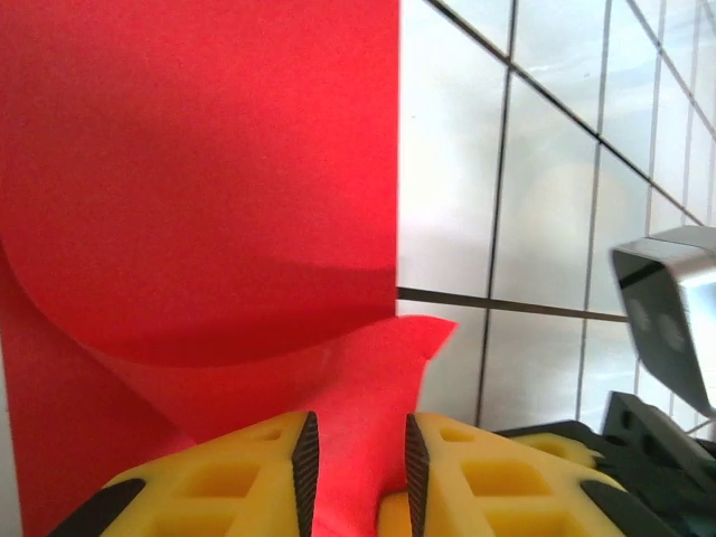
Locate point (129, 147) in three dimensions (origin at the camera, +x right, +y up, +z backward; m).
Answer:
(-0.045, 0.025, -0.088)

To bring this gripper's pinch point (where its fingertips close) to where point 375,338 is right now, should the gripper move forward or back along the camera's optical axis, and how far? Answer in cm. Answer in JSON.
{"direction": "forward", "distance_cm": 3.8}

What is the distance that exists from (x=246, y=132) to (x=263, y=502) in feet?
0.263

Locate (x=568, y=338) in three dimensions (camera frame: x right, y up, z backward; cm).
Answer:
(11.1, -3.5, -23.0)

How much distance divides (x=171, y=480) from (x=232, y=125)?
7.5 cm

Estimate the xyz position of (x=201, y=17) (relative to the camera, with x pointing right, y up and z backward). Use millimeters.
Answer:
(-34, 56, -97)

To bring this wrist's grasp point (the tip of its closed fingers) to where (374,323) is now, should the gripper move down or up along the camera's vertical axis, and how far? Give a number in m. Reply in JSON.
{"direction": "up", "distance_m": 0.018}

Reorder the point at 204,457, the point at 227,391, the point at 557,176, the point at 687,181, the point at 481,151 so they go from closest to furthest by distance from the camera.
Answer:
the point at 204,457, the point at 227,391, the point at 481,151, the point at 557,176, the point at 687,181

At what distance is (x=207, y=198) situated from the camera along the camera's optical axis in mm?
99

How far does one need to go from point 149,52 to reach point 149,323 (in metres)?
0.056

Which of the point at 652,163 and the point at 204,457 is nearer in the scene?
the point at 204,457

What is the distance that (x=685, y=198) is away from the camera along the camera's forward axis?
38.4 centimetres

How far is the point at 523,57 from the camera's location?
190mm

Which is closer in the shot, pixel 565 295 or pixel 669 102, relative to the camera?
pixel 565 295

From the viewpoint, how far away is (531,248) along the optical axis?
0.659 feet

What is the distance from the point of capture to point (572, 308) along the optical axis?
232 mm

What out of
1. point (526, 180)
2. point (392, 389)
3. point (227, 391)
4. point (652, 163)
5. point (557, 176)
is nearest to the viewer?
point (227, 391)

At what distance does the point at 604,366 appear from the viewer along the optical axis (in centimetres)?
26.6

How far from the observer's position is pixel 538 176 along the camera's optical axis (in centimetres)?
20.3

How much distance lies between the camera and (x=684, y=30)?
36.2 centimetres

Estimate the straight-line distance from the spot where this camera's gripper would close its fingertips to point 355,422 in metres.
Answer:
0.034

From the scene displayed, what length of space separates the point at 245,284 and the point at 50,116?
1.96 inches

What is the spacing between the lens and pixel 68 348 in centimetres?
8.2

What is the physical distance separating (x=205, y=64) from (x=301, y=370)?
0.076m

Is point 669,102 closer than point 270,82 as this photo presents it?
No

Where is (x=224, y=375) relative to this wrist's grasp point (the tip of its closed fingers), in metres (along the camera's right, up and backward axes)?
(-0.031, 0.011, -0.006)

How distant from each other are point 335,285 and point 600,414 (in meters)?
0.224
